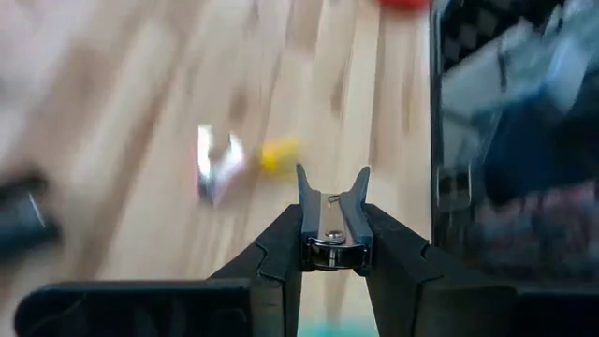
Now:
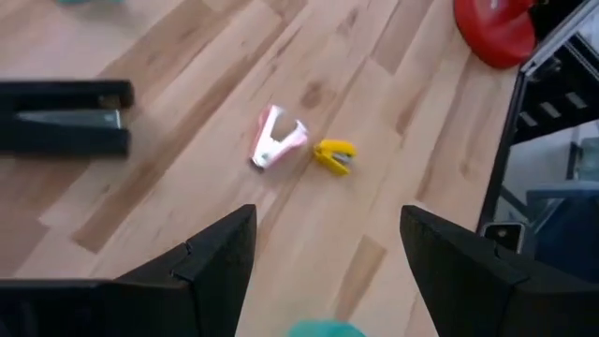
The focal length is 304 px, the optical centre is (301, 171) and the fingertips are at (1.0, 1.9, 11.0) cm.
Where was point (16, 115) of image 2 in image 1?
out of view
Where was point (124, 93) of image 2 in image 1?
[37, 186]
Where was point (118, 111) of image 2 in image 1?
[33, 200]
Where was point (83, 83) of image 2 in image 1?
out of view
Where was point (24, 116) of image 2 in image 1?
out of view
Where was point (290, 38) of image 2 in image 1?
[197, 54]
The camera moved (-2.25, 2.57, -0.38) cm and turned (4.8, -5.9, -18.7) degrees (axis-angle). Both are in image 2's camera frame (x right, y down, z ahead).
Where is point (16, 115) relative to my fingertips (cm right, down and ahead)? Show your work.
Match in image 1: out of view, so can't triangulate
Depth by eye ≈ 19.2 cm
Right of the camera ≈ -18.3 cm
Down from the camera ≈ -3.6 cm
From the fingertips = (right, down, depth) - fingertips = (-18.3, -3.6, 19.2) - (1.0, 1.9, 11.0) = (-19.3, -5.5, 8.2) cm
If I closed now, would that point be between the fingertips? no
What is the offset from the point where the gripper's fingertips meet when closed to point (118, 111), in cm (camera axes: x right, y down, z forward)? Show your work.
Match in image 1: (33, 200)
Lens distortion: small
Without the rotation = (33, 200) rotated by (-4.8, 5.9, 18.7) degrees = (84, 146)
Parallax in y = 146 - 111 = 35 px
Pixels from centre = 146 - 171 = -25 px
Depth = (focal length · move down - pixels from centre · move ahead) / parallax = (304 · 2.57 - (-25) · (-0.38)) / 35 = (781.28 - 9.5) / 35 = 771.78 / 35 = 22.1 cm
Right of the camera ≈ -13.5 cm
Down from the camera ≈ -4.4 cm
From the fingertips = (right, down, depth) - fingertips = (-13.5, -4.4, 22.1) - (1.0, 1.9, 11.0) = (-14.5, -6.3, 11.1) cm
If I closed now, would that point be between the fingertips? no
